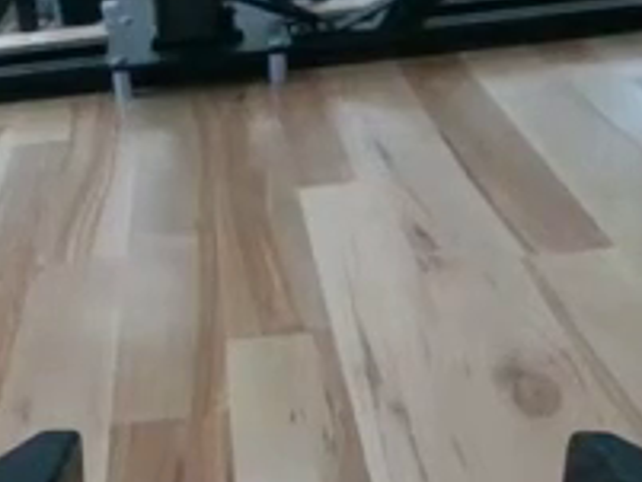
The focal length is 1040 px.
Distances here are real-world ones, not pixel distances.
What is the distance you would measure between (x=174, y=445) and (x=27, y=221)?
22.2cm

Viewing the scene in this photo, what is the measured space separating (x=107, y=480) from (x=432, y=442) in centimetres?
11.2

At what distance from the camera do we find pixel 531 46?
74.9 cm

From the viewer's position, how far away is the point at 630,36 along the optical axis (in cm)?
75.4

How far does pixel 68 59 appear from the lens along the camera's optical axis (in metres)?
0.748

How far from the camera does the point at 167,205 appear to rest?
0.547 meters

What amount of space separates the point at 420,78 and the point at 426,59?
0.040 meters

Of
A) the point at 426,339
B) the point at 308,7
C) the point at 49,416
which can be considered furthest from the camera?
the point at 308,7

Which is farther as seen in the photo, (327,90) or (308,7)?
(308,7)

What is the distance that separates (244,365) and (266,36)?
1.239 feet

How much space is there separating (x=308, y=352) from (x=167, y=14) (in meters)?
0.378

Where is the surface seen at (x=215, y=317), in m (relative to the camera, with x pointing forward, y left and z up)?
(0.440, 0.046, -0.033)

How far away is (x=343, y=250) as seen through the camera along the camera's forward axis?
48.8 cm

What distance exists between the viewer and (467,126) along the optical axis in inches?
24.31

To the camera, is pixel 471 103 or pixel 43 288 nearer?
pixel 43 288

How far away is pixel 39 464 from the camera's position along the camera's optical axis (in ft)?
0.303

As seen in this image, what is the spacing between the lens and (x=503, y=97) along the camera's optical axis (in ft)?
2.158

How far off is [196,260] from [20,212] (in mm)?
124

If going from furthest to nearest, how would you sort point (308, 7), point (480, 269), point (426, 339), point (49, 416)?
point (308, 7) > point (480, 269) > point (426, 339) > point (49, 416)

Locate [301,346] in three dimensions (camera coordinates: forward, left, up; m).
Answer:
(0.415, 0.009, -0.043)

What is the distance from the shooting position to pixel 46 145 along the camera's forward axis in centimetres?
64.0

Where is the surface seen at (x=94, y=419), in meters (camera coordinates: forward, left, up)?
(0.376, 0.085, -0.066)

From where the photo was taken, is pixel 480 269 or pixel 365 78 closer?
pixel 480 269
